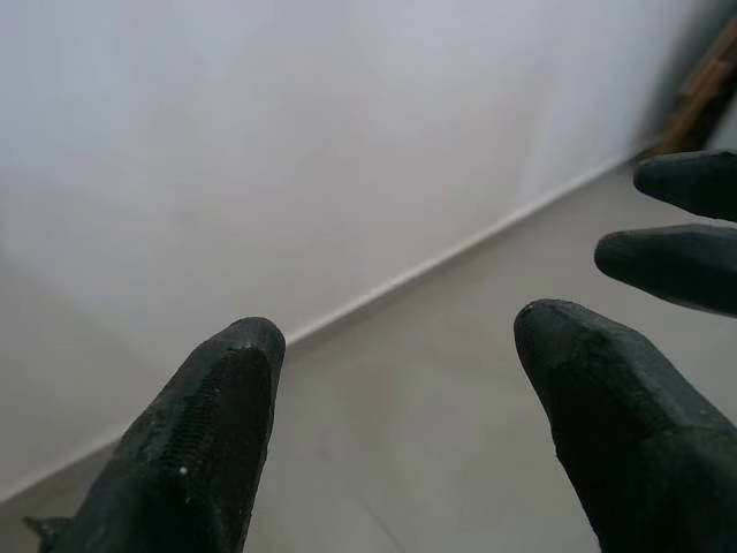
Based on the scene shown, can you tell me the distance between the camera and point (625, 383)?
6.6 cm

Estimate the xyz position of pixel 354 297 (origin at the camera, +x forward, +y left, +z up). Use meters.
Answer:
(1.041, 0.041, -0.049)

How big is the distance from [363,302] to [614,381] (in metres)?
1.01

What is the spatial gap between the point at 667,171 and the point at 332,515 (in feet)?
2.61

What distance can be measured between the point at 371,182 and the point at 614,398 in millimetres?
821

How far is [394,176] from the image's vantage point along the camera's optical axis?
35.15 inches

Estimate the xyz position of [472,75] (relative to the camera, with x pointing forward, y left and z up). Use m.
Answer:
(0.864, -0.185, 0.369)

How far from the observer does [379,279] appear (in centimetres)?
106.2

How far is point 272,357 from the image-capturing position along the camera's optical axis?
0.314ft

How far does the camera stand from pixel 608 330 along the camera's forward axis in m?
0.08

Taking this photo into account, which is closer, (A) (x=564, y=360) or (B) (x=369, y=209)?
(A) (x=564, y=360)

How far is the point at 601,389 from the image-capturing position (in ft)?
0.23

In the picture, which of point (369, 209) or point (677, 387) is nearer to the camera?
point (677, 387)

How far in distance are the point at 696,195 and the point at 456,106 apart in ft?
2.43

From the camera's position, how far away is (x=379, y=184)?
881mm

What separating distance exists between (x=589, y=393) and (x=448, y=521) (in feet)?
2.83

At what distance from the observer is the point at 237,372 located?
3.12 inches

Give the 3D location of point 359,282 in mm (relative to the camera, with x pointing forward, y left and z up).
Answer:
(1019, 27, -16)

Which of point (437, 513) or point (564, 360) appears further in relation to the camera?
point (437, 513)

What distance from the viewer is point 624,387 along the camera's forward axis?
0.07 meters

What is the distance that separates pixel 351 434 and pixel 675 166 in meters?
0.80
